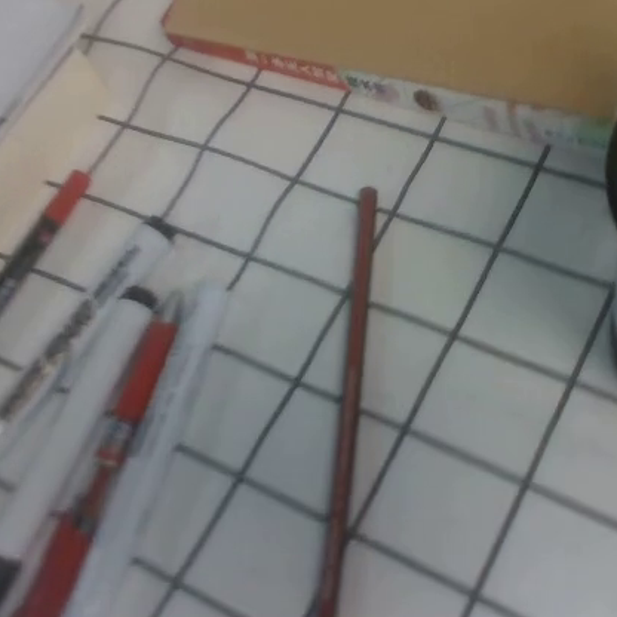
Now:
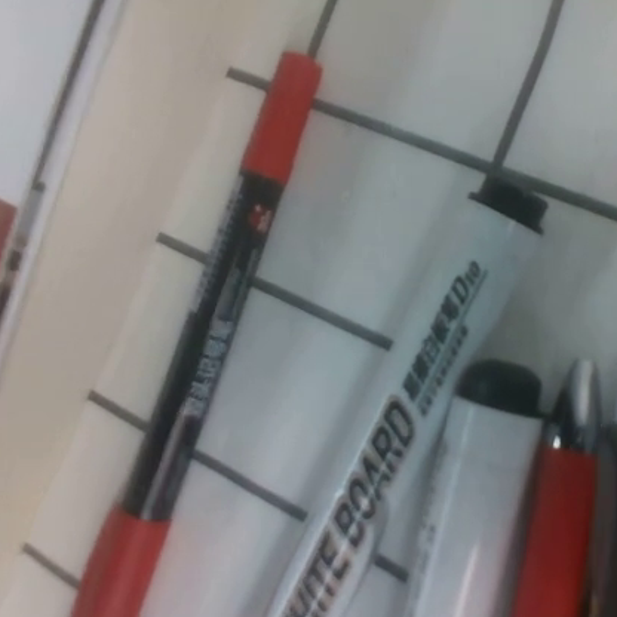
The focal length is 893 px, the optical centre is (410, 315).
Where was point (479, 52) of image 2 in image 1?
[162, 178]
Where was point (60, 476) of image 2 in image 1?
out of view
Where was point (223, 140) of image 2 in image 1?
[34, 207]
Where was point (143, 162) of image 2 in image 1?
out of view
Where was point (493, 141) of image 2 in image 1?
[160, 212]
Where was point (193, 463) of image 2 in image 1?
out of view
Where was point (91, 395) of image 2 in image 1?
out of view
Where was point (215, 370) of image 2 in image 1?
[3, 301]
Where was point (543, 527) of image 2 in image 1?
[143, 349]
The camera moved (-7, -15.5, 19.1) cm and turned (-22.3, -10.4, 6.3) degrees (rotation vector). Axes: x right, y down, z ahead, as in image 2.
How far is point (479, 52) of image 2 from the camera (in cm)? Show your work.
Same point in image 1: (162, 178)
Lens distortion: small
Without the rotation = (162, 178) rotated by (22.3, 10.4, -6.3) degrees = (274, -184)
Shift in y = -184 - 52 = -236 px
Pixels from centre = -184 - 315 = -499 px
Depth = (focal length · move down - pixels from centre · move ahead) / shift = (893 · (-15.5) - (-499) · 19.1) / (-236) = (-13841.5 - (-9530.9)) / (-236) = -4310.6 / (-236) = 18.3 cm
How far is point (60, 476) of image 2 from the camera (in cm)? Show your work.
Same point in image 1: out of view, so can't triangulate
Depth ≈ 21.5 cm
